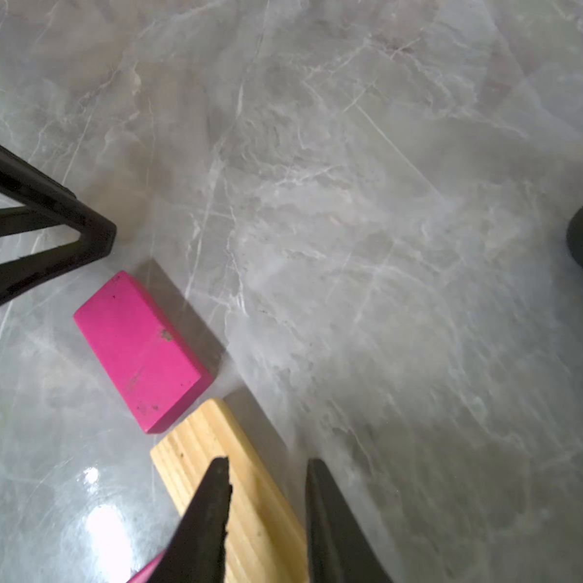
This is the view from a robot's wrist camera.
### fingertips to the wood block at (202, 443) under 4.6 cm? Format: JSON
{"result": true}

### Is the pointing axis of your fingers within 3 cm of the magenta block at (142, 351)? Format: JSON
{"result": false}

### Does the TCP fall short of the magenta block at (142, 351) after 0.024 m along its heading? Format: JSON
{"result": true}

